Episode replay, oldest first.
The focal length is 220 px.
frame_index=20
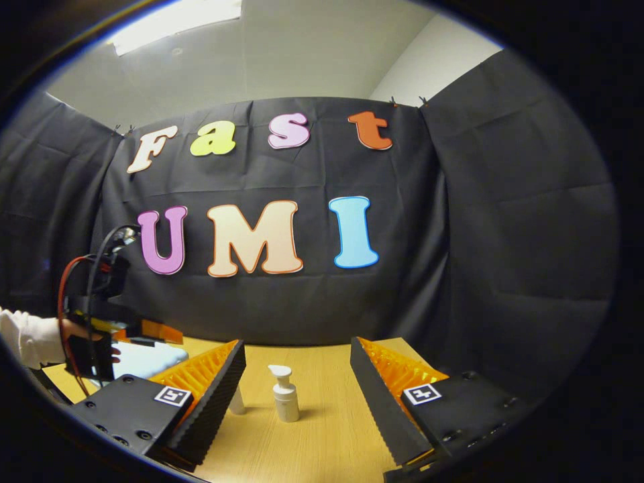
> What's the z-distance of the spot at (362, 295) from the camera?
786 millimetres
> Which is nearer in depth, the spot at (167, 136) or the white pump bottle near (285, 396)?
the white pump bottle near (285, 396)
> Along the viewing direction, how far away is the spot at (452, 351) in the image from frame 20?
729 millimetres
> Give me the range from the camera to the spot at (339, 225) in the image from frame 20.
830 millimetres
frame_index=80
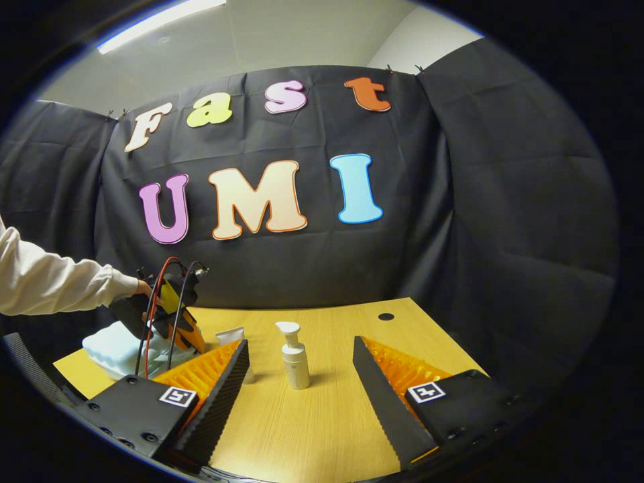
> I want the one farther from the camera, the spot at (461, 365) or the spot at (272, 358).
the spot at (272, 358)
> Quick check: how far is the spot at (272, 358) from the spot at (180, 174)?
907 millimetres
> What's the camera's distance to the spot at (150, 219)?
735 millimetres
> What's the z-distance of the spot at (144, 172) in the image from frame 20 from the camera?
826 millimetres
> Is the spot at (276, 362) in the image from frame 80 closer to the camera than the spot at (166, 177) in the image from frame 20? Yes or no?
yes
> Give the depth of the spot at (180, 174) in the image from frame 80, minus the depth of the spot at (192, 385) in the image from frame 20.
696 millimetres
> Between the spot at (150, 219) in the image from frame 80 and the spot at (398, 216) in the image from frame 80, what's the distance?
1066 millimetres
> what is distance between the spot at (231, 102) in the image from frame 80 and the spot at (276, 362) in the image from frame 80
1286 millimetres
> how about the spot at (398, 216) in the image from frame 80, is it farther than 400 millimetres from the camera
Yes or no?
yes
